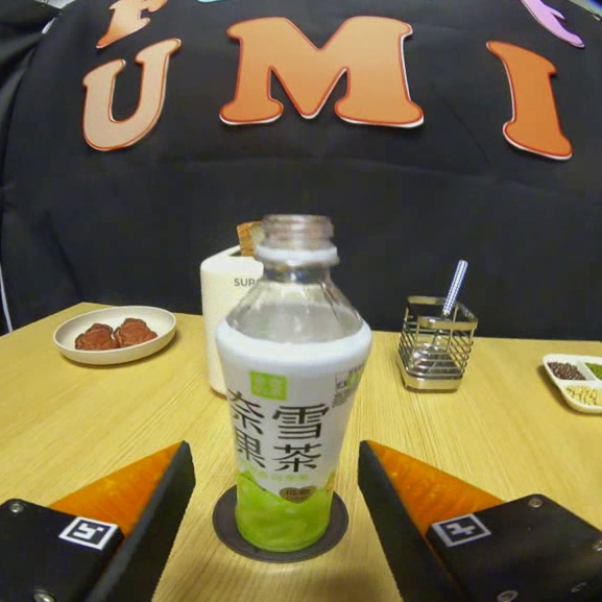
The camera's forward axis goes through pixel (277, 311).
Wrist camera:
Input: Tell me the x, y and z of the bottle as seen from the camera, in inches, with x right, y forward, z up.
Output: (0.2, 4.1, -0.3)
